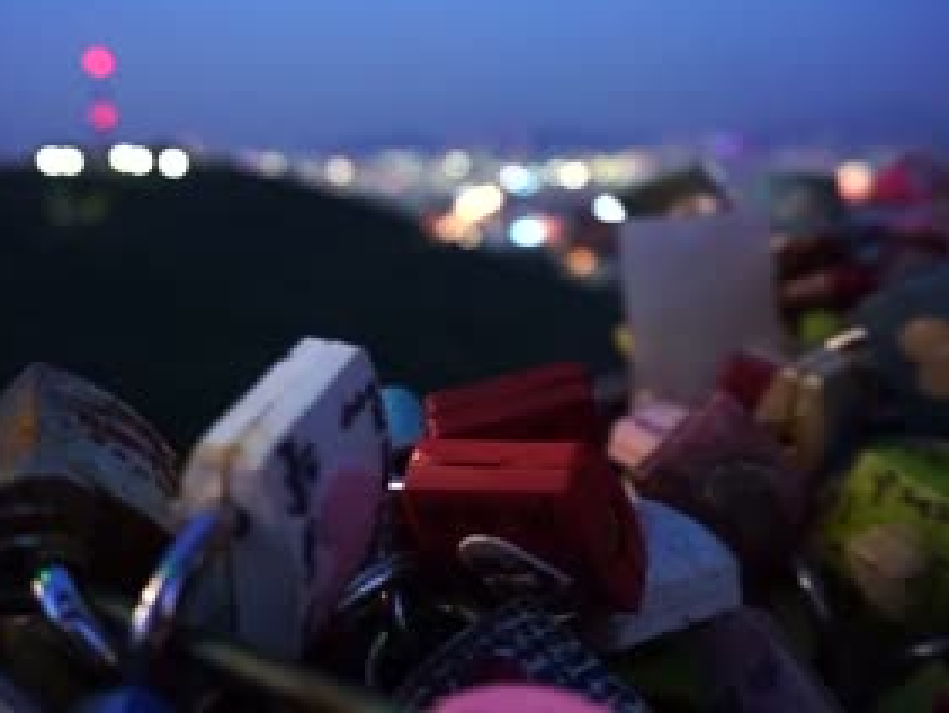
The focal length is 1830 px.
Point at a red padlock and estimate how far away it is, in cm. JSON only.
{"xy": [528, 508], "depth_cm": 31.6}
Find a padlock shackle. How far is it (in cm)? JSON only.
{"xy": [173, 586], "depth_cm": 27.7}
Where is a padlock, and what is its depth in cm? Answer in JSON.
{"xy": [292, 491], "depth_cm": 29.9}
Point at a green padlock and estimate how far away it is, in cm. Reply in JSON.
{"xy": [916, 535], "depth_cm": 40.0}
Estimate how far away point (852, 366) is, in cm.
49.7
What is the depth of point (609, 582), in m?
0.325
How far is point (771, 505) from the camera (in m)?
0.414
